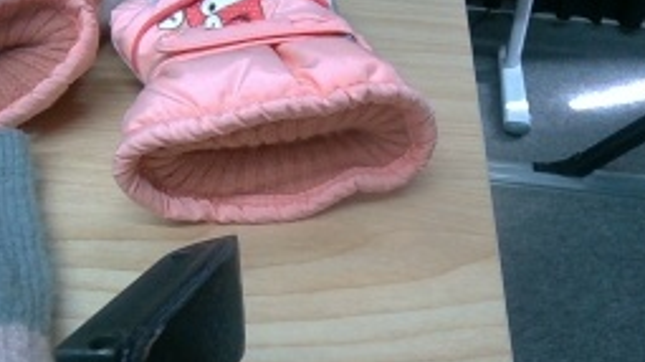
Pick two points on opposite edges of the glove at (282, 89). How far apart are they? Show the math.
Real size ≈ 8.3 cm
Endpoints: (143, 92), (409, 87)
Apparent size = √((409 − 143)² + (92 − 87)²) = 266 px
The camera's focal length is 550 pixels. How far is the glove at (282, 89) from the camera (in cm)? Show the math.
Distance = focal length × real size / apparent size = 550 × 8.3 / 266 = 17.2 cm
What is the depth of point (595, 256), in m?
1.073
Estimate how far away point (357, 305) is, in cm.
16.4
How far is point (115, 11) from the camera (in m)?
0.248
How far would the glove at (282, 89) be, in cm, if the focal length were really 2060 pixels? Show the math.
Distance = focal length × real size / apparent size = 2060 × 8.3 / 266 = 64.3 cm
